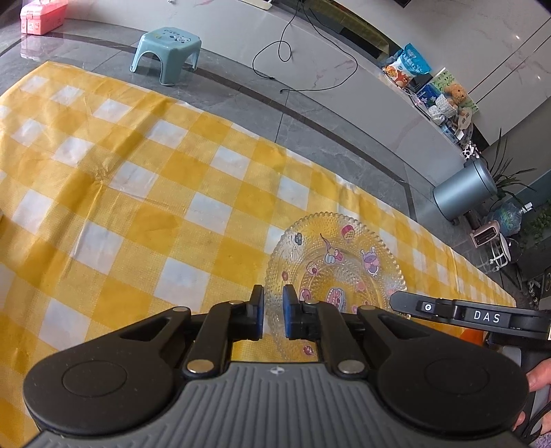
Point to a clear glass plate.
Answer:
(335,265)

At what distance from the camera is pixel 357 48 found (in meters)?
1.058

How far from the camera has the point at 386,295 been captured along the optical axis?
196mm

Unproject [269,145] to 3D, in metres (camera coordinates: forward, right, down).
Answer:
(0.247, -0.006, -0.084)

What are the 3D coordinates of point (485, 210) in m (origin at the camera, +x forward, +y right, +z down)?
(1.769, 1.913, -0.179)

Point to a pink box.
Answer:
(43, 15)

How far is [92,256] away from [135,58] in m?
0.952

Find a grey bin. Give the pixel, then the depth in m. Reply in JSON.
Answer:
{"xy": [464, 190], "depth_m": 1.190}

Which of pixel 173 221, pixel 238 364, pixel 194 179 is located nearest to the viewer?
pixel 238 364

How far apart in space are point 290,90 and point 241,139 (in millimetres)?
1049

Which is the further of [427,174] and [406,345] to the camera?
[427,174]

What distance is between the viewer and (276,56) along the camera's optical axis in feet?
3.203

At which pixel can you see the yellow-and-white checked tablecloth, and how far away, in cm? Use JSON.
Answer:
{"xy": [137, 206], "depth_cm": 15.9}

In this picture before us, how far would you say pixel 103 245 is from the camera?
0.449ft

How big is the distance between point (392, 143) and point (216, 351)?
1470 mm

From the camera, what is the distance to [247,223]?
0.195 meters

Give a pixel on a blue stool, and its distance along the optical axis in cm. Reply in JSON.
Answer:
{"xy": [165, 55], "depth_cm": 67.0}

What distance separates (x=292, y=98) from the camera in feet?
3.532

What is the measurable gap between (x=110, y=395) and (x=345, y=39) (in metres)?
1.485

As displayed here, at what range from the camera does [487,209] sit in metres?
1.764

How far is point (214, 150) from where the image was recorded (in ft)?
0.695

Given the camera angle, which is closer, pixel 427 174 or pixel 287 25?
pixel 287 25
